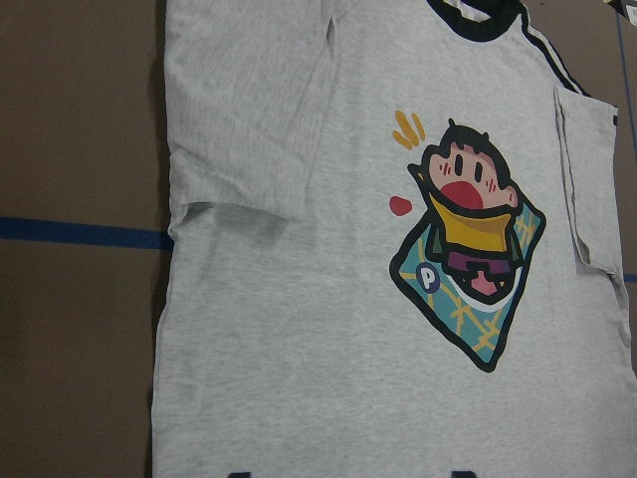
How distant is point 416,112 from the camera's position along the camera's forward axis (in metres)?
0.384

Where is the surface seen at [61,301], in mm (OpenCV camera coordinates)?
(-121, 28, 216)

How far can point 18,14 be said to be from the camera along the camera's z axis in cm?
22.6

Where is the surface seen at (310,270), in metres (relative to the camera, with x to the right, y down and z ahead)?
(-0.006, 0.018, 0.298)

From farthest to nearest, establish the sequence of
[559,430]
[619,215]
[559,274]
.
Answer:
[619,215], [559,274], [559,430]

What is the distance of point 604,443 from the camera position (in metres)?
0.462

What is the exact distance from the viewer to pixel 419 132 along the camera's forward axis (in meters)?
0.382

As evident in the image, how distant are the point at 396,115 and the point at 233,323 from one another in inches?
8.38

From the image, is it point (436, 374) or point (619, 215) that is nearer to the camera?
point (436, 374)

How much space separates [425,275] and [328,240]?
93 millimetres

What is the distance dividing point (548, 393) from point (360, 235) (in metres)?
0.248

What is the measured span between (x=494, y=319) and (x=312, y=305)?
18.7 centimetres

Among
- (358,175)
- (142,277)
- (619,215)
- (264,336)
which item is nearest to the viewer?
(142,277)

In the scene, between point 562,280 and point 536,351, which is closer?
point 536,351

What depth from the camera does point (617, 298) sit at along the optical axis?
536 millimetres

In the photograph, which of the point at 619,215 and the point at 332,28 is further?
the point at 619,215

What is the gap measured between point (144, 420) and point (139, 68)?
18.8 centimetres

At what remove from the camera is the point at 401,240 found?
0.350 meters

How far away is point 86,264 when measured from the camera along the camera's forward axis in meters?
0.225

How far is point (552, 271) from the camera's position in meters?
0.463

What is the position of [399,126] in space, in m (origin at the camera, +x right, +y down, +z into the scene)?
(0.064, -0.092, 0.369)

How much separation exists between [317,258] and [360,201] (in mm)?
59

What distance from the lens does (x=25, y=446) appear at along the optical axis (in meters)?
0.199
